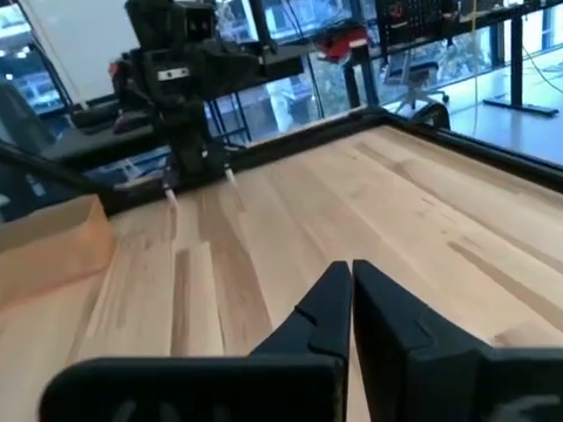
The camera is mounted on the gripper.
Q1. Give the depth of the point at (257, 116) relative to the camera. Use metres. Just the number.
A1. 3.469

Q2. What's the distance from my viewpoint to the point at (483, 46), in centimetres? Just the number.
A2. 365.2

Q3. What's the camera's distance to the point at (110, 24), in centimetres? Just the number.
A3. 275.7

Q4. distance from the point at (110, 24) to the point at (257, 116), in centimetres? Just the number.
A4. 129.4

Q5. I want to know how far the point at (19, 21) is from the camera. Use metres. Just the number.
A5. 2.806

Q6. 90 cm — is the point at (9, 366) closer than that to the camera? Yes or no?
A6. yes

